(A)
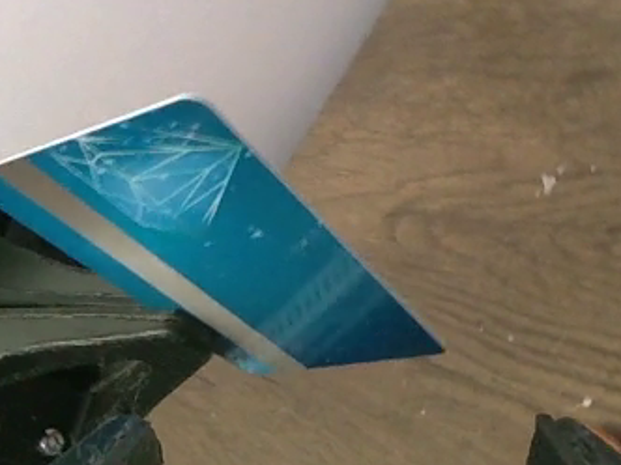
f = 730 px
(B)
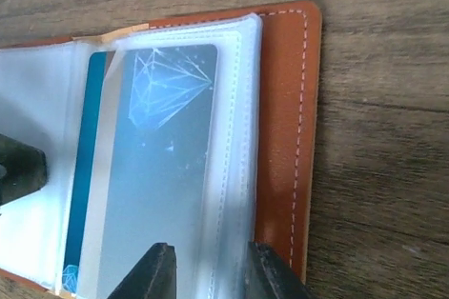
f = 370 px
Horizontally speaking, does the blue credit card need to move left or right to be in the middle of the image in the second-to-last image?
right

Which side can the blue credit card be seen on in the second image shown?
left

